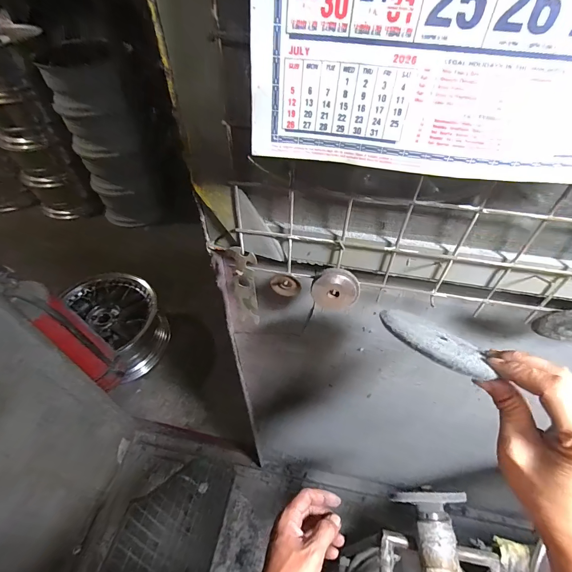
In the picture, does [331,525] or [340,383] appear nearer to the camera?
[331,525]

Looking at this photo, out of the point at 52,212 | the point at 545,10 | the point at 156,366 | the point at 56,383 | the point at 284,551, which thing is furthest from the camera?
the point at 52,212

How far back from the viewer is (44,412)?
83.5cm

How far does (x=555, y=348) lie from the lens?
465 mm

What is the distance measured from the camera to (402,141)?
20.1cm

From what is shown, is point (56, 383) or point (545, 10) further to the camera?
point (56, 383)

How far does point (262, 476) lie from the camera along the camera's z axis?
1.20 metres

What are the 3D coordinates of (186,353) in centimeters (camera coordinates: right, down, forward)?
(-43.9, 29.8, 145.3)

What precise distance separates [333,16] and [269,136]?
6.9 centimetres

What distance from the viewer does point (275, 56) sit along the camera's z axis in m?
0.18

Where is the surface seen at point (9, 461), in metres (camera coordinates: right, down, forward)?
(-0.653, 0.413, 0.779)

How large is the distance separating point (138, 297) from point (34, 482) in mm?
742

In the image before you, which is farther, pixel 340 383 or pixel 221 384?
pixel 221 384

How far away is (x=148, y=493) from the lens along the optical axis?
1.15 meters

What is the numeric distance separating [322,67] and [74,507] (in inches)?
51.37

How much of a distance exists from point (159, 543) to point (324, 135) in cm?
132.7

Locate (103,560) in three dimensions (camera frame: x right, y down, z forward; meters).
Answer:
(-0.569, 0.856, 1.029)

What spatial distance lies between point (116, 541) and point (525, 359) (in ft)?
4.35

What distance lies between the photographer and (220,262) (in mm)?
430

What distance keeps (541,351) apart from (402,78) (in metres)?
0.47

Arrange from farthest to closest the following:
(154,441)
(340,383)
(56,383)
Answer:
(154,441), (56,383), (340,383)

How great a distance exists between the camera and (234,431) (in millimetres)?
1274

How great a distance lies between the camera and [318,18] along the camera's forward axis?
0.17 meters
